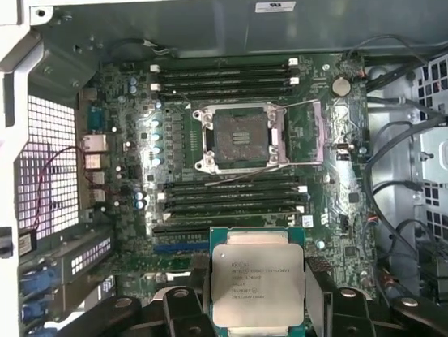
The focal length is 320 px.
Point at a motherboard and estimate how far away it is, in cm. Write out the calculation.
Position in the image: (253, 141)
Endpoints: (91, 181), (361, 173)
Size in the image = sqrt((361 - 91)**2 + (181 - 173)**2) = 270 px
Actual size ~ 29.2 cm
Depth = focal length * actual size / size in the image = 320 * 29.2 / 270 = 34.6 cm
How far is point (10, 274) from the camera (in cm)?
19.7
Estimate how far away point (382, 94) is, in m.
0.378
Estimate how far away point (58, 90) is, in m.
0.279
